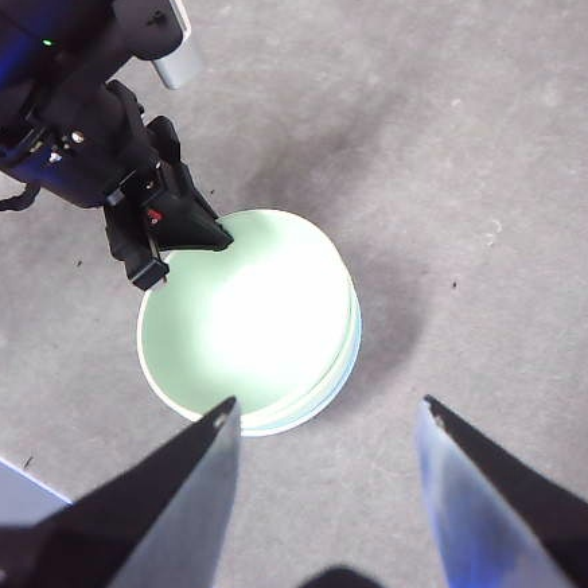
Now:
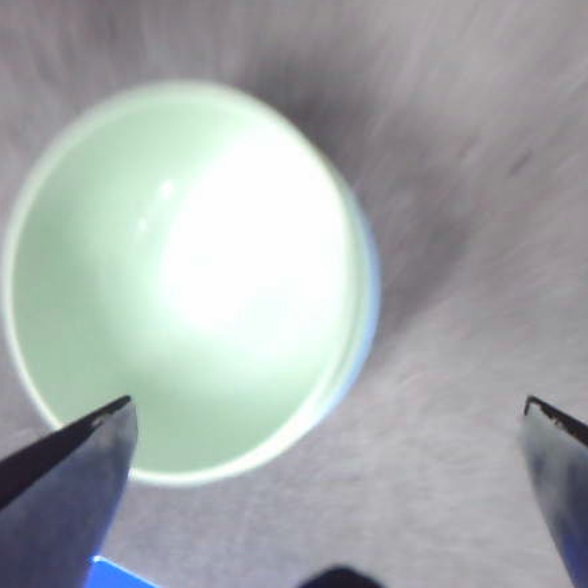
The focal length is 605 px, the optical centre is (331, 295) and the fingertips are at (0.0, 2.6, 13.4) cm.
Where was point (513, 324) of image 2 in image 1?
[442, 382]
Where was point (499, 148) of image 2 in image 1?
[441, 276]
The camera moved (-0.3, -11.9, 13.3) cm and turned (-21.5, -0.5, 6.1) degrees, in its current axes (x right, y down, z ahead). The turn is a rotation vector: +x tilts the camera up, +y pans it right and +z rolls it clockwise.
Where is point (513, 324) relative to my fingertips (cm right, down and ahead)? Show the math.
Same point in image 1: (442, 382)
Lens distortion: small
Corrected for the turn = (442, 382) rotated by (21.5, 0.5, -6.1) degrees = (446, 139)
Shift in y = 139 − 324 = -185 px
Pixels from centre = 139 − 295 = -156 px
Depth = (focal length × move down − pixels from centre × move ahead) / shift = (605 × (-11.9) − (-156) × 13.3) / (-185) = (-7199.5 − (-2074.8)) / (-185) = -5124.7 / (-185) = 27.7 cm
Right of the camera = (x − centre x) × depth / focal length = (513 − 331) × 27.7 / 605 = 8.3 cm
Down from the camera = (y − centre y) × depth / focal length = (324 − 295) × 27.7 / 605 = 1.3 cm
From the fingertips = (right, down, depth) − fingertips = (8.3, 1.3, 27.7) − (0.0, 2.6, 13.4) = (8.3, -1.3, 14.3) cm
Between the fingers? no
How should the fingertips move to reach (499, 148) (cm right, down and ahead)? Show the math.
Same point in image 1: (441, 276)
Lens distortion: small
Corrected for the turn = (441, 276) rotated by (21.5, 0.5, -6.1) degrees = (441, 21)
Shift in y = 21 − 148 = -127 px
Pixels from centre = 21 − 295 = -274 px
Depth = (focal length × move down − pixels from centre × move ahead) / shift = (605 × (-11.9) − (-274) × 13.3) / (-127) = (-7199.5 − (-3644.2)) / (-127) = -3555.3 / (-127) = 28.0 cm
Right of the camera = (x − centre x) × depth / focal length = (499 − 331) × 28.0 / 605 = 7.8 cm
Down from the camera = (y − centre y) × depth / focal length = (148 − 295) × 28.0 / 605 = -6.8 cm
From the fingertips = (right, down, depth) − fingertips = (7.8, -6.8, 28.0) − (0.0, 2.6, 13.4) = (7.8, -9.4, 14.6) cm
Between the fingers? no
